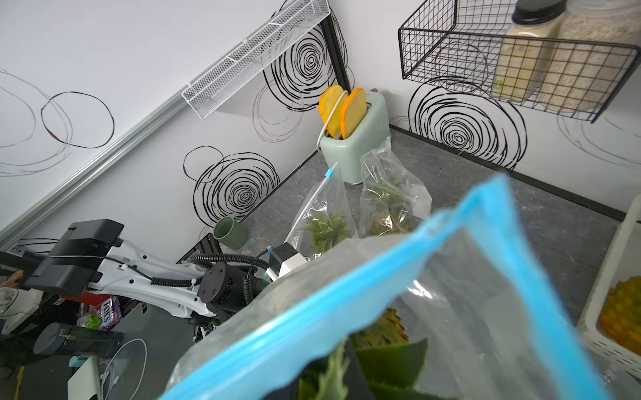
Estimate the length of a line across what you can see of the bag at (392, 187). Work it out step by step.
Physical span ≈ 13.2 cm
Edge pixels: (363, 187), (426, 189)
Span in the image = √((426 - 363)² + (189 - 187)²) = 63 px
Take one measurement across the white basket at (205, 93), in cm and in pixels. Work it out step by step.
Physical span ≈ 9.3 cm
Edge pixels: (246, 38), (268, 64)
Span in the image = √((268 - 246)² + (64 - 38)²) = 34 px
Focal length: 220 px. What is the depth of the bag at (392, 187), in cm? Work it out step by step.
Depth = focal length × physical span / span in the image = 220 × 13.2 / 63 = 46.1 cm
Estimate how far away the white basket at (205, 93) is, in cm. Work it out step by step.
Depth = focal length × physical span / span in the image = 220 × 9.3 / 34 = 60.2 cm
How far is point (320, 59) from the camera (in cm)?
77.5
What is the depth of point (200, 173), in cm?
72.2
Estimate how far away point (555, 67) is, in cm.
24.8
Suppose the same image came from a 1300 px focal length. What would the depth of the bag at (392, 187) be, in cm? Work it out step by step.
Depth = focal length × physical span / span in the image = 1300 × 13.2 / 63 = 272.4 cm
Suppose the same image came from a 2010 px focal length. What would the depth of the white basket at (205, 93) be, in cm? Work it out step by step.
Depth = focal length × physical span / span in the image = 2010 × 9.3 / 34 = 549.8 cm
